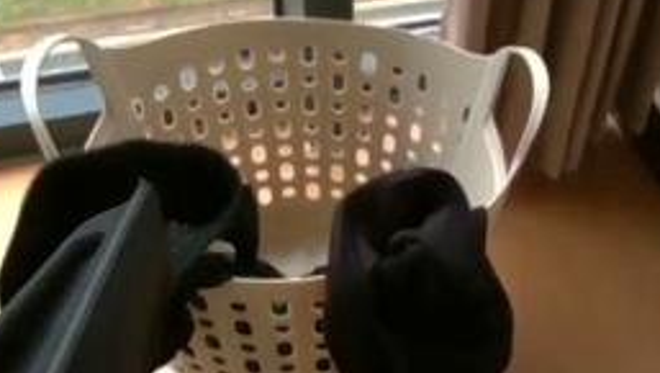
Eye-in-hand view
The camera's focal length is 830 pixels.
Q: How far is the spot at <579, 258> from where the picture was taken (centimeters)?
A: Around 107.3 cm
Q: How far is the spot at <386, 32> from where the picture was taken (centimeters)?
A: Around 89.5 cm
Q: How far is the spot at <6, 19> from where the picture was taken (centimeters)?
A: Around 119.6 cm
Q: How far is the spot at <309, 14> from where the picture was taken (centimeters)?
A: Around 110.4 cm
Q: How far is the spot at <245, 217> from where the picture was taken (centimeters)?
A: Around 68.7 cm
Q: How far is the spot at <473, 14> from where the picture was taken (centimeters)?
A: Around 99.5 cm
